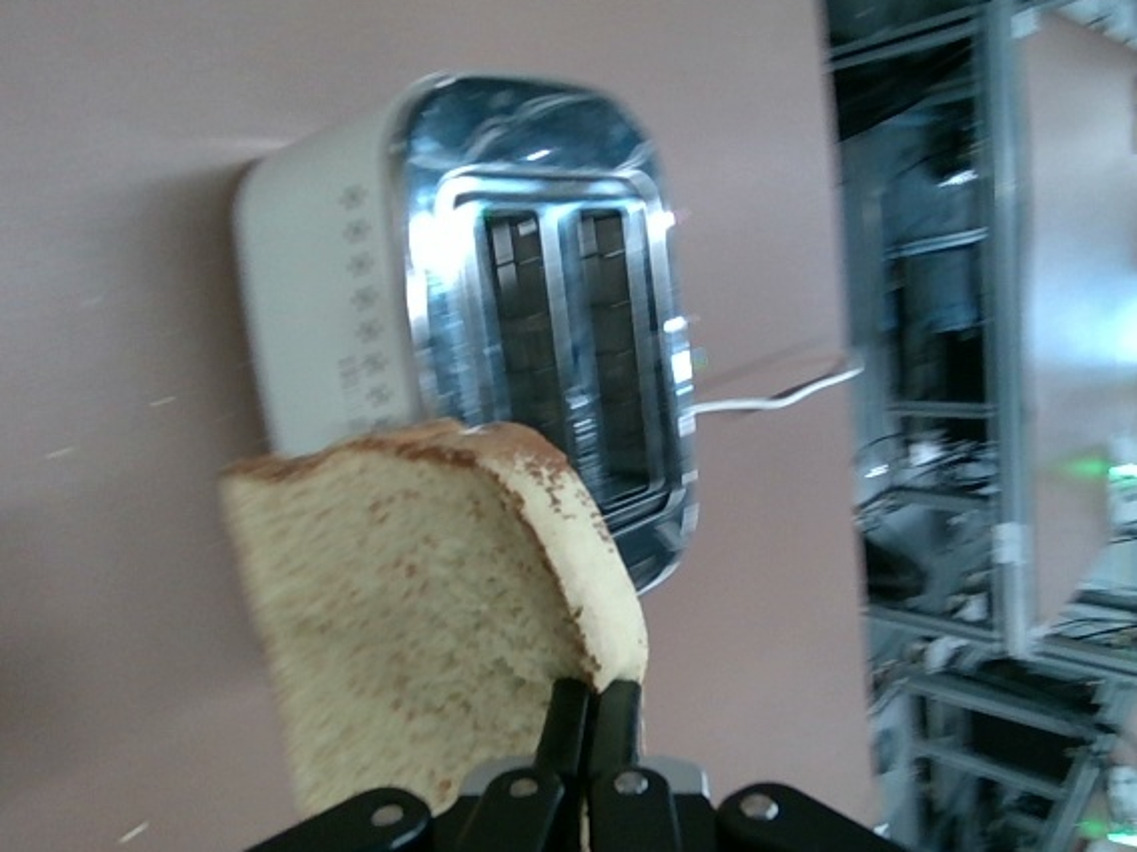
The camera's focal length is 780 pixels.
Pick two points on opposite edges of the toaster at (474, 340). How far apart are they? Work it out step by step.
Real size ≈ 22.2 cm
Edge pixels: (255, 369), (681, 314)
Apparent size = √((681 − 255)² + (369 − 314)²) = 430 px
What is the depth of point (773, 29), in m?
0.75
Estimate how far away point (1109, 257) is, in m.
1.73
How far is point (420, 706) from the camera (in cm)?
18.4
